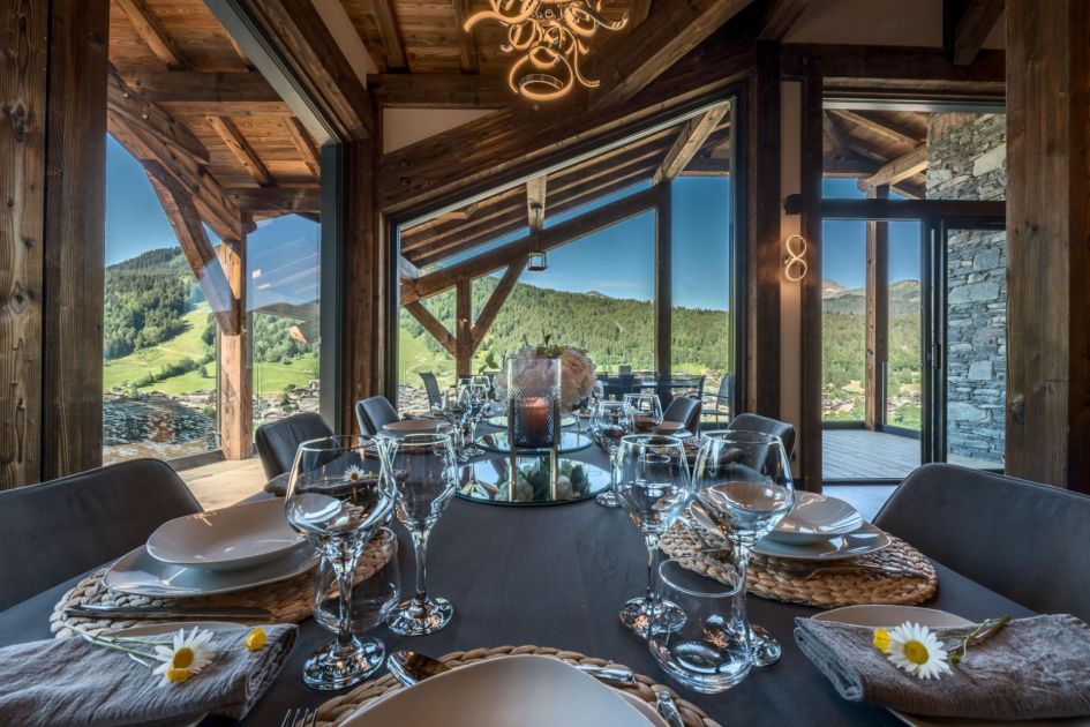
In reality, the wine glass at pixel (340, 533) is 8.3cm wide.
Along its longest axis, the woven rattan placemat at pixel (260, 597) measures 35.7cm.
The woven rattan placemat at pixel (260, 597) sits 60.6cm from the camera.
